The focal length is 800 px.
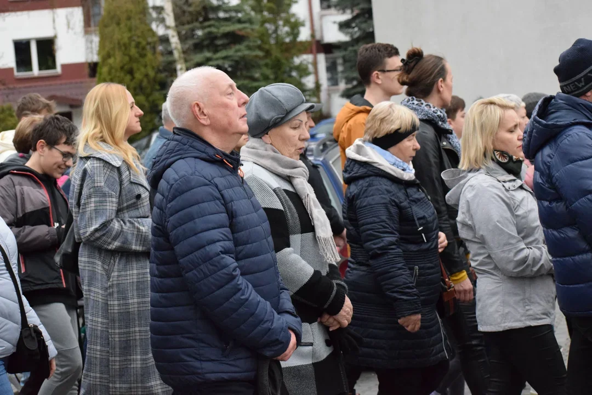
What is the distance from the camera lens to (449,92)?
234 inches

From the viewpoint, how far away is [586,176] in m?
3.85

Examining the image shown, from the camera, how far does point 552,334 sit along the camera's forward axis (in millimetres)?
4609

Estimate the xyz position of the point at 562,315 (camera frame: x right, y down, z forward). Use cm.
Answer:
(280, 124, 842)

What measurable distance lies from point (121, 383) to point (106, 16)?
29.9m

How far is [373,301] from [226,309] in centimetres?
184

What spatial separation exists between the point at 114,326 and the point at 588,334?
8.58 feet

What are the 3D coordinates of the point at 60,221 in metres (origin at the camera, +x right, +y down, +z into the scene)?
(-1.66, 0.17, 5.65)

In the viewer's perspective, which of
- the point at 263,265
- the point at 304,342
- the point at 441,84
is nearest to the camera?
the point at 263,265

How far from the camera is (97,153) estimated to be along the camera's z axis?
15.5 feet

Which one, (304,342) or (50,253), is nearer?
(304,342)

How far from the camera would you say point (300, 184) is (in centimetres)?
424

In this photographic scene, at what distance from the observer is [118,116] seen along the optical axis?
490 centimetres

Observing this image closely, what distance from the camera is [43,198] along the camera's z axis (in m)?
5.59

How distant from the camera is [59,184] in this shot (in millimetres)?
7266

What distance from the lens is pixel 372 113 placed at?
5082mm

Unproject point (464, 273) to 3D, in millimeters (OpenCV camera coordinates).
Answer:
(1112, 501, 5281)

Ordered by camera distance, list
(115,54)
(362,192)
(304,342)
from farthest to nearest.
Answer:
(115,54), (362,192), (304,342)

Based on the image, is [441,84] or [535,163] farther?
[441,84]

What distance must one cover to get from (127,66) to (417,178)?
93.1 ft

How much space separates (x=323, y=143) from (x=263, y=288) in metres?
5.78

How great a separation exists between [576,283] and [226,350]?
184 cm
